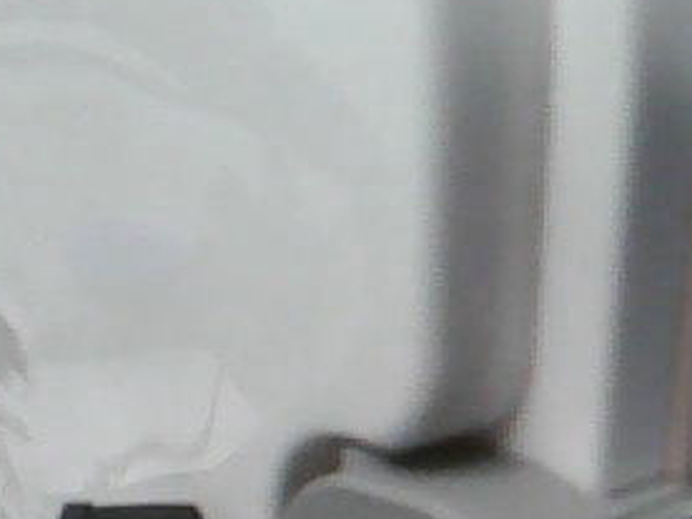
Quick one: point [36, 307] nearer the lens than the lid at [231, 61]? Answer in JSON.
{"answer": false}
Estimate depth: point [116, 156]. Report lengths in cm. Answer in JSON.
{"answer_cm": 12}
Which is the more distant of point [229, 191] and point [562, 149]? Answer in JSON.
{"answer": "point [229, 191]"}
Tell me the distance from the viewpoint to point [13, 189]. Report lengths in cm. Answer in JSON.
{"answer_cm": 14}
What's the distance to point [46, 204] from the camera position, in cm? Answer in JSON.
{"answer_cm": 14}
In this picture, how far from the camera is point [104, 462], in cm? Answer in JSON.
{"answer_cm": 15}
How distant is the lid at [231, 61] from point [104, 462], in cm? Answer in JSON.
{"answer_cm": 6}
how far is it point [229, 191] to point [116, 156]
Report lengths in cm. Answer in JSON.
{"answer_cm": 2}
